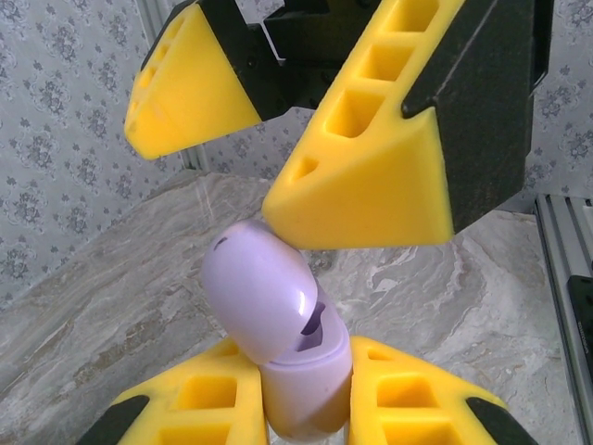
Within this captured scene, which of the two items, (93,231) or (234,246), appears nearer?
(234,246)

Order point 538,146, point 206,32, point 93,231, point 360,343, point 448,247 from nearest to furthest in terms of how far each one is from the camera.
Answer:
point 360,343, point 206,32, point 448,247, point 538,146, point 93,231

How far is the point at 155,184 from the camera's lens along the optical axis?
79.3cm

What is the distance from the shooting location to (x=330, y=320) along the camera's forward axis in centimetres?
7.2

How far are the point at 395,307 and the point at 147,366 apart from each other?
1.014 feet

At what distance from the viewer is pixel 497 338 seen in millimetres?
416

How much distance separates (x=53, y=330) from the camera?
0.478 meters

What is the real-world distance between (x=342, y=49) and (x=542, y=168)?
24.40 inches

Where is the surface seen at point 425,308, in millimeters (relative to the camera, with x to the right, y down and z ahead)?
(158, 108, 461)

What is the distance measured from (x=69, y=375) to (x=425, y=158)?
1.639 ft

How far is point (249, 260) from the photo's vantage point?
7.1 cm

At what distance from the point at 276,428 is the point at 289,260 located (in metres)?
0.034

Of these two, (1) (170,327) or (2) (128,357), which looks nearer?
(2) (128,357)

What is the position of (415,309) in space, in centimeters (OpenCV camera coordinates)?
(14.5, 10.9, 46.0)

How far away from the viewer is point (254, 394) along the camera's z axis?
64 millimetres

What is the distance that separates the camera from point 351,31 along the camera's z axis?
5.24 inches

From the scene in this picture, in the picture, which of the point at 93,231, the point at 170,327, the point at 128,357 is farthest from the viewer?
the point at 93,231

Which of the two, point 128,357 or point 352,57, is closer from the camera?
point 352,57

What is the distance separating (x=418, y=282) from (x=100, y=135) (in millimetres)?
592

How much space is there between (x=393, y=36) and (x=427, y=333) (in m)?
0.418

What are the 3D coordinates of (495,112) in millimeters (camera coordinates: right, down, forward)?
(39, -22, 73)

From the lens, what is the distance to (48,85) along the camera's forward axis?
0.552 metres

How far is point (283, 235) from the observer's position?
0.080 meters
